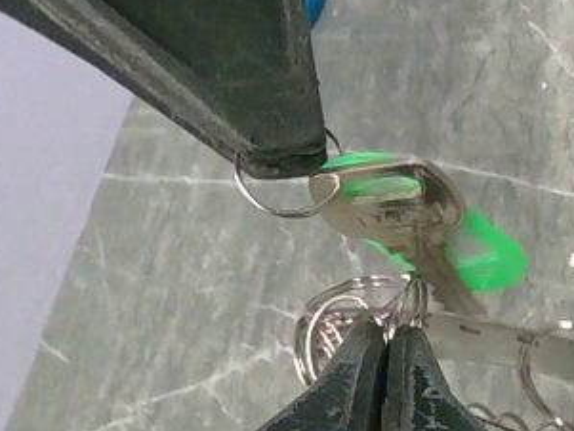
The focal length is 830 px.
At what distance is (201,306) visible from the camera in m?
0.52

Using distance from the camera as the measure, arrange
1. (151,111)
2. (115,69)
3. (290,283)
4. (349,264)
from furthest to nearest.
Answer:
(151,111) > (290,283) > (349,264) > (115,69)

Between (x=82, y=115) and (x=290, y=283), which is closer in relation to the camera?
(x=290, y=283)

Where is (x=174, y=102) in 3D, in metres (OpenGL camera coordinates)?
(-0.017, 0.018, -0.139)

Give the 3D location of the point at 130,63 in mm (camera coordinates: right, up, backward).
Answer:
(-24, 24, -140)

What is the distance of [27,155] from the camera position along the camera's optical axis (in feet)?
2.32

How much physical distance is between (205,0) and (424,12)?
0.36m

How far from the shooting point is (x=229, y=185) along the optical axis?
562mm

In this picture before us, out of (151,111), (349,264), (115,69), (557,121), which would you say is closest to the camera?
(115,69)

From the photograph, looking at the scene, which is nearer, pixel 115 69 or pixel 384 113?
pixel 115 69

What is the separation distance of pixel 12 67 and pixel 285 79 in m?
0.63

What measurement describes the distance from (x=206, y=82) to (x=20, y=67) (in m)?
0.63

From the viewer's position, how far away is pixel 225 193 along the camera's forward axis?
56.0 centimetres

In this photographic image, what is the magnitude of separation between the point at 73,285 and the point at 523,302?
44.2 cm

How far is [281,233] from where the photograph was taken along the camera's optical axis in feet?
1.60

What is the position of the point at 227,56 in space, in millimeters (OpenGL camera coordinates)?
(-9, 25, -135)

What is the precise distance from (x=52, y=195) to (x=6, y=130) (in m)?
0.06

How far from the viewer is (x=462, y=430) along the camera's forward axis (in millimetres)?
92

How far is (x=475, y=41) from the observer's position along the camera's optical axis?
430mm

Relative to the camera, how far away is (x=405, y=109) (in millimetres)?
451

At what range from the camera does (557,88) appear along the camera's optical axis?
1.202 ft

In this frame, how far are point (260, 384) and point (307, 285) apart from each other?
57 mm
